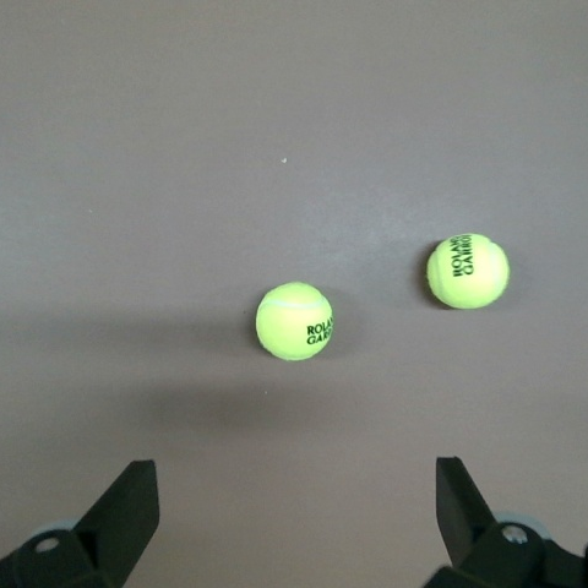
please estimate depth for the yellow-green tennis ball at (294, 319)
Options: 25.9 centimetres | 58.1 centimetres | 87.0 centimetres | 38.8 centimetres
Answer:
38.8 centimetres
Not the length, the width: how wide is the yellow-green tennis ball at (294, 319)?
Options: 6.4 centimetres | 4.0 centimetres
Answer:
6.4 centimetres
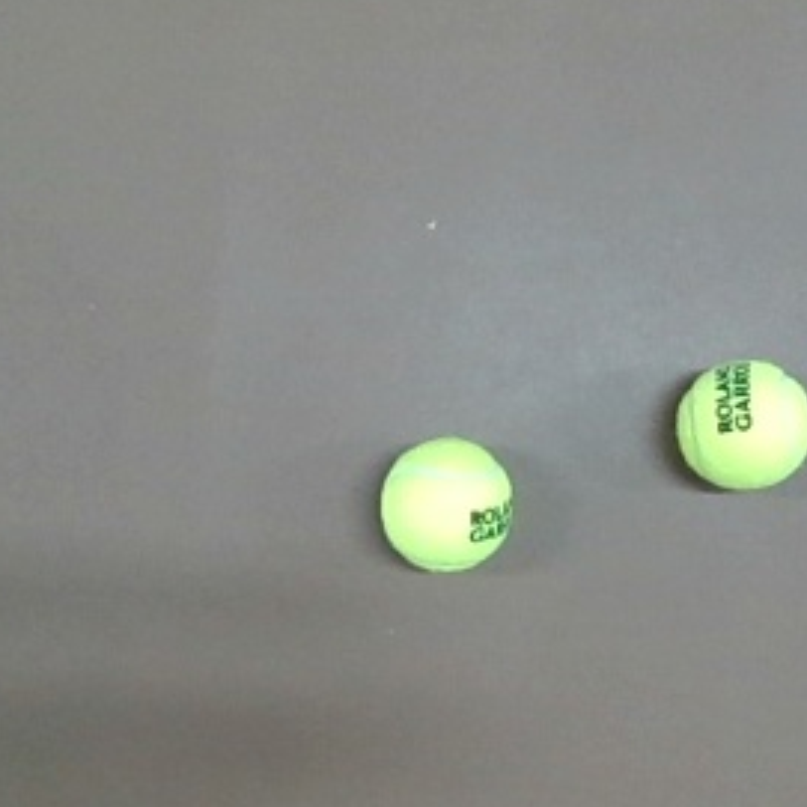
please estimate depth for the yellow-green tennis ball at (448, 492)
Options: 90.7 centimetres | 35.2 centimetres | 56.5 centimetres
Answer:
56.5 centimetres
